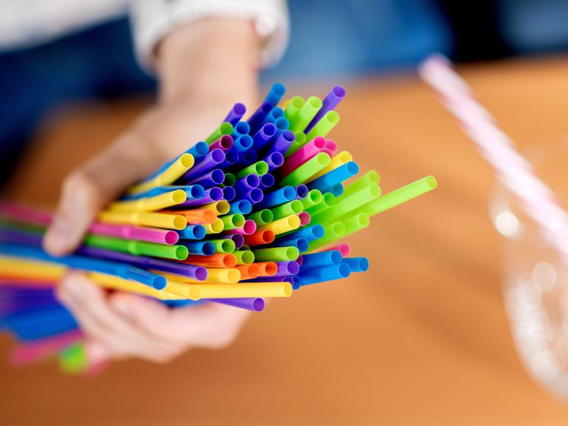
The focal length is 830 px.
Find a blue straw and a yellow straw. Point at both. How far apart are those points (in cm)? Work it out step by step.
Blue straw: at (334, 176), depth ≈ 35.0 cm
Yellow straw: at (144, 219), depth ≈ 37.5 cm
Gap across the image ≈ 8.7 cm
Depth gap = 37.5 - 35.0 = 2.5 cm
Straight-line distance = sqrt(gap across the image^2 + depth gap^2) = sqrt(8.7^2 + 2.5^2) = 9.1 cm
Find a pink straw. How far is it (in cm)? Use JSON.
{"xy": [302, 155], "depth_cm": 34.9}
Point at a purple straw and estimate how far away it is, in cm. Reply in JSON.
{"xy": [242, 303], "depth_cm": 35.7}
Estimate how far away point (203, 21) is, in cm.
57.5
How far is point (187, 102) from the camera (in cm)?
53.9
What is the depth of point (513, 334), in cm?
57.5
